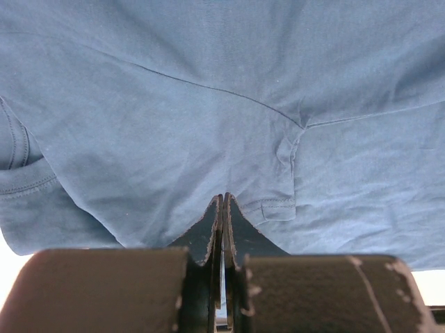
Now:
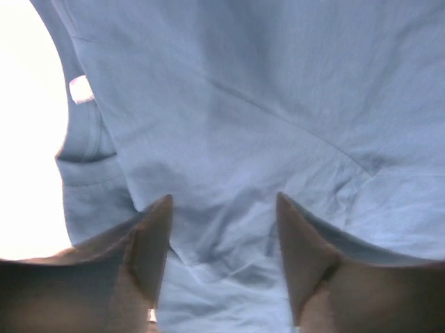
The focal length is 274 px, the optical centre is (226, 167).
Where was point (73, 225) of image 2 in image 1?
[13, 235]
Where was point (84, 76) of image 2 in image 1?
out of view
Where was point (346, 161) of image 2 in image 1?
[274, 116]
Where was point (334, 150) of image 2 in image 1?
[261, 108]
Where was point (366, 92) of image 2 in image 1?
[276, 39]
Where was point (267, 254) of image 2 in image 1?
hidden
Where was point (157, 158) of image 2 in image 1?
[88, 150]
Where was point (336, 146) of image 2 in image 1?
[263, 103]
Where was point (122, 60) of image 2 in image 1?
[17, 52]
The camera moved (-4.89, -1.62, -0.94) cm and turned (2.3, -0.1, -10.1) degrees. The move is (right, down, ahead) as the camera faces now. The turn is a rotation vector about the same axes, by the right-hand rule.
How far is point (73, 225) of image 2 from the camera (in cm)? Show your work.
Same point in image 1: (13, 235)
Lens distortion: small
Corrected for the turn = (13, 235) rotated by (-2.3, 0.1, 10.1) degrees = (2, 208)
Shift in x = 2 − 73 = -71 px
Pixels from centre = 2 − 226 = -224 px
Depth = (focal length × move right − pixels from centre × move ahead) ÷ shift = (274 × (-4.89) − (-224) × (-0.94)) ÷ (-71) = (-1339.86 − 210.56) ÷ (-71) = -1550.42 ÷ (-71) = 21.8 cm
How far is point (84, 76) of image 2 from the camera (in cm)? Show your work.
Same point in image 1: out of view, so can't triangulate
Estimated depth ≈ 19.9 cm
